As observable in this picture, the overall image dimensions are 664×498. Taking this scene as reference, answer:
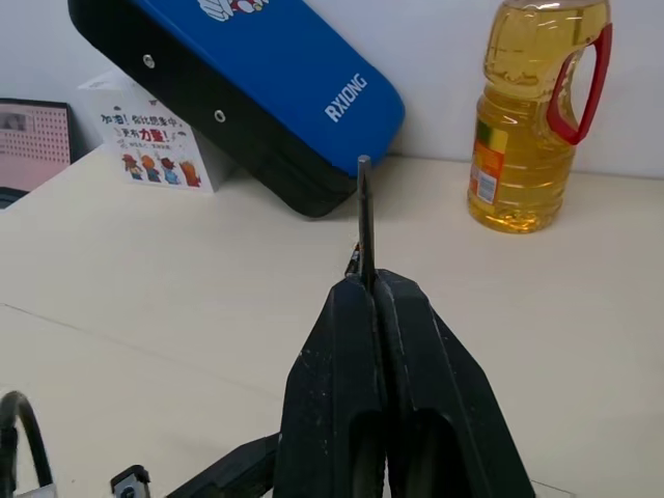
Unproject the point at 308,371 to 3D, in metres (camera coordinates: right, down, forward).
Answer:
(-0.003, 0.020, 0.066)

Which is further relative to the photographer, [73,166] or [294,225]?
[73,166]

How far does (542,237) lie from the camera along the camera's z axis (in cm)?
42.8

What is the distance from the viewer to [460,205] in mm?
480

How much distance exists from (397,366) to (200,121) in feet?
1.411

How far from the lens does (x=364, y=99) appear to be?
0.467 m

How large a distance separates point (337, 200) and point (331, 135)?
0.238ft

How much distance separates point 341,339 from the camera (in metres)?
0.069

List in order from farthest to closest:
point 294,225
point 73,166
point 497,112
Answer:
1. point 73,166
2. point 294,225
3. point 497,112

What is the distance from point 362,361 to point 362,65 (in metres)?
0.485

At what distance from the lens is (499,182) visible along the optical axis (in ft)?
1.327

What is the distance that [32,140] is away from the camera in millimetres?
918

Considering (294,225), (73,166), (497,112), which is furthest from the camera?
(73,166)

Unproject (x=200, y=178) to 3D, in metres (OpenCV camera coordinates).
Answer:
(-0.171, -0.097, 0.564)

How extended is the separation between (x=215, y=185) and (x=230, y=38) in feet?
0.707

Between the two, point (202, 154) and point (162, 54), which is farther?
point (202, 154)

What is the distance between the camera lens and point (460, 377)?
6.3cm

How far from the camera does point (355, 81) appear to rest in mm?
469

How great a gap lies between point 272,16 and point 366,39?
0.380ft

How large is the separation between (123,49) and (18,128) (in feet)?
2.307

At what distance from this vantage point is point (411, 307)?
74mm

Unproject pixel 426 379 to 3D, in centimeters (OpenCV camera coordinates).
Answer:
(1.5, 1.9, 6.1)

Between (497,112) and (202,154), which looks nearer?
(497,112)
